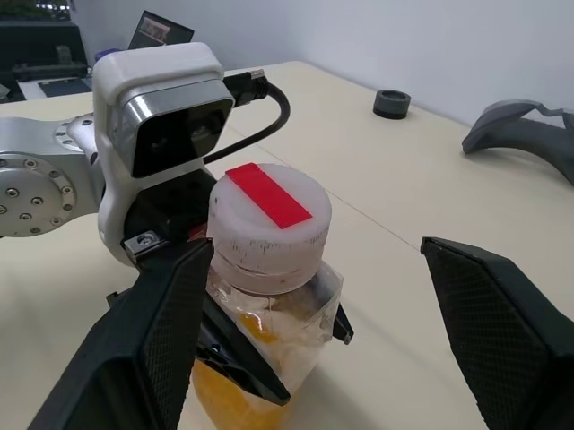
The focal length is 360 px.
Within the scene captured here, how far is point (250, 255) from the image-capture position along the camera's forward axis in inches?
4.39

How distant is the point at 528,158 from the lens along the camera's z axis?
55.9cm

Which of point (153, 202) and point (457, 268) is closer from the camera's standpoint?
point (457, 268)

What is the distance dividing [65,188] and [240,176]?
0.133 m

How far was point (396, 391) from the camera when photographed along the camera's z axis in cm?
24.0

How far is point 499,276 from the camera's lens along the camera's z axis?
0.072 metres

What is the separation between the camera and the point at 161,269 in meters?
0.076

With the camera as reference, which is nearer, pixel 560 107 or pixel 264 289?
pixel 264 289

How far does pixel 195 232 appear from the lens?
0.160 m

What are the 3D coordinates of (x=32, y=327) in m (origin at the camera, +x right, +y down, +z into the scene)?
(-0.182, 0.082, 0.256)

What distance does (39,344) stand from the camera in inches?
9.70

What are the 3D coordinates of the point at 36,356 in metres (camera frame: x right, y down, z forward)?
(-0.168, 0.097, 0.239)

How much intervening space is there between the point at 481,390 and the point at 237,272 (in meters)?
0.075

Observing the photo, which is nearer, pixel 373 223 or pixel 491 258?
pixel 491 258

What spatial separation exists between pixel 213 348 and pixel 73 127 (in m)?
0.163

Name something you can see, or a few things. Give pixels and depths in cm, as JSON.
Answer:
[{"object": "white cap", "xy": [270, 225], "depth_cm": 11.2}]

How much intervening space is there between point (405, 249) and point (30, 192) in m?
0.317

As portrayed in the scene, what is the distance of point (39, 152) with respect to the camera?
0.190 meters
